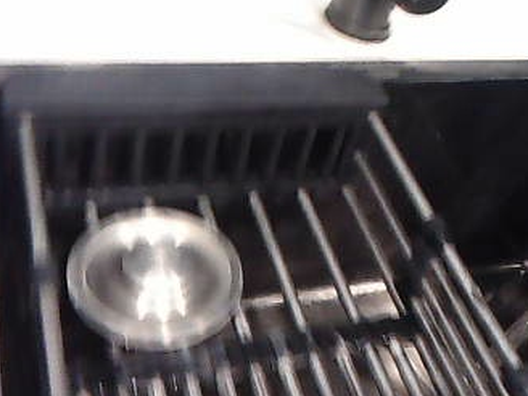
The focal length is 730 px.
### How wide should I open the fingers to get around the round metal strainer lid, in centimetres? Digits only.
8.4

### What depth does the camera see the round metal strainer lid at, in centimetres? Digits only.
36.7

